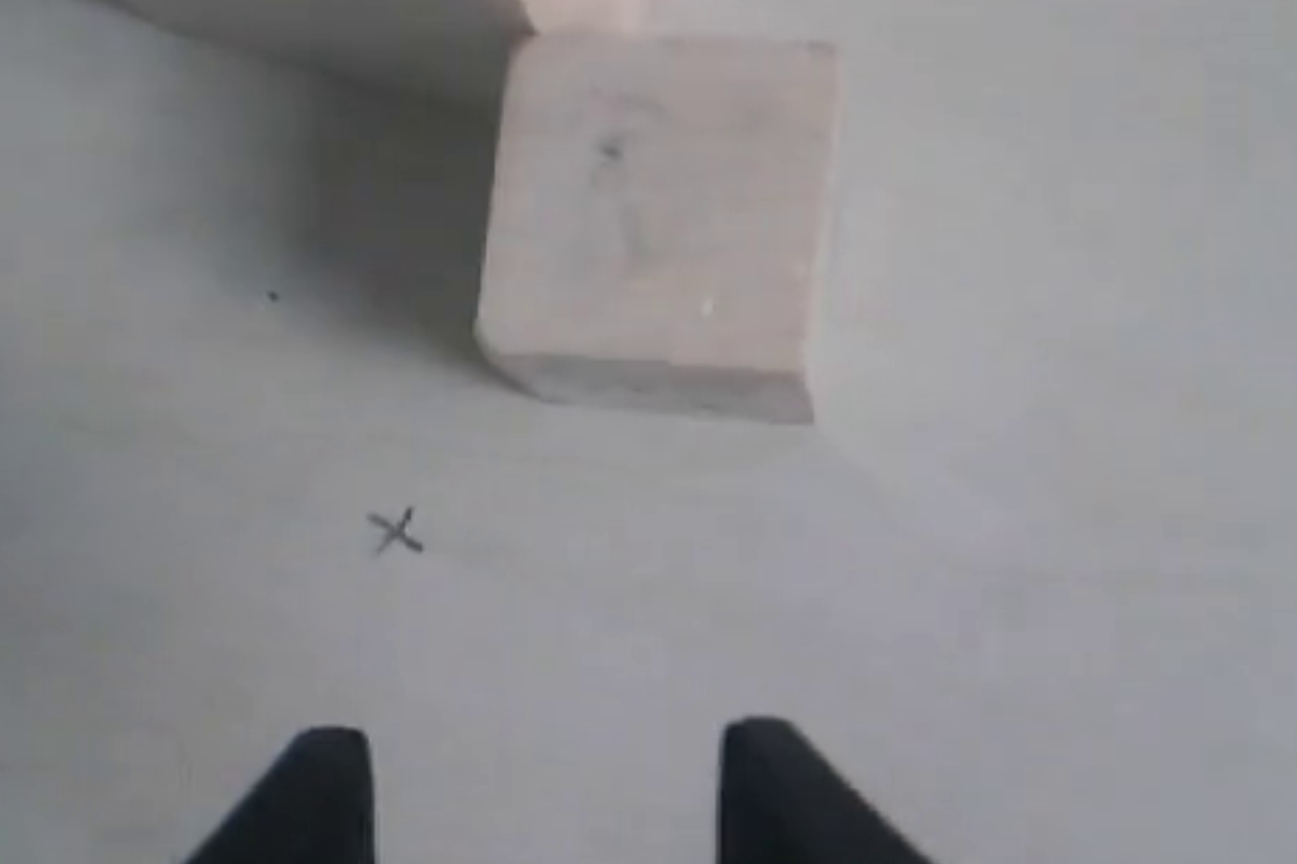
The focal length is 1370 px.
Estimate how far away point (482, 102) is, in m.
0.20
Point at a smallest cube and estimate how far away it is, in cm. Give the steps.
Position in the image: (661, 211)
Endpoints: (494, 208), (828, 236)
Span in pixels = √((828 - 494)² + (236 - 208)²) = 335 px
Real span ≈ 4.0 cm
Distance = focal length × real span / span in pixels = 1370 × 4.0 / 335 = 16.4 cm
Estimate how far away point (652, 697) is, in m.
0.20
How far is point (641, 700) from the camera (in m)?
0.20
